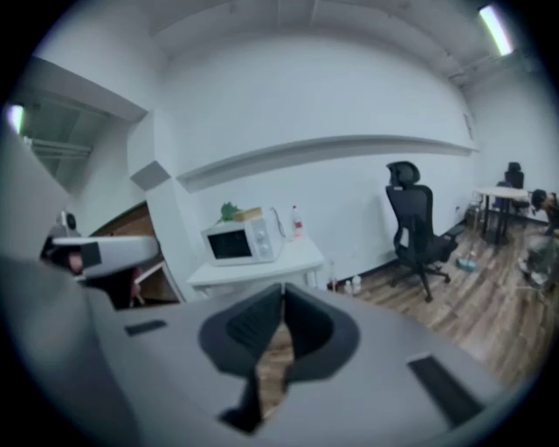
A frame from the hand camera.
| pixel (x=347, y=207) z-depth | 115.7 centimeters |
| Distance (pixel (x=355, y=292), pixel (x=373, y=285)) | 22.6 centimeters |
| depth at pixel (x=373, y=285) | 115.4 centimeters |
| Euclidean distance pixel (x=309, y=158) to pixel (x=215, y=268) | 111.7 centimeters |
